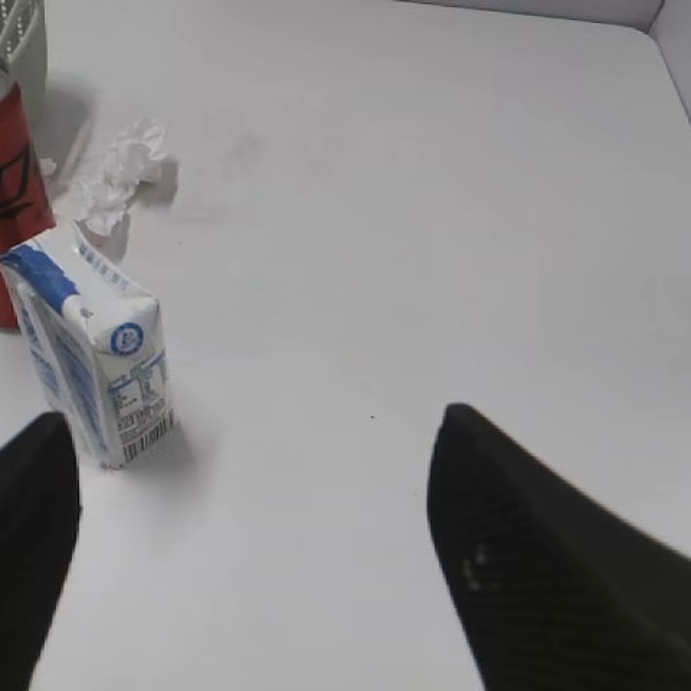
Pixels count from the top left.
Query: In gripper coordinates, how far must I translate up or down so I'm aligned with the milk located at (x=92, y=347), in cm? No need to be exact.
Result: down 4 cm
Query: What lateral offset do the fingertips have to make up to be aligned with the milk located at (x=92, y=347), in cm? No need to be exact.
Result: left 6 cm
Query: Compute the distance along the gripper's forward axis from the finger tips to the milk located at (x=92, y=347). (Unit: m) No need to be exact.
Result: 0.14 m
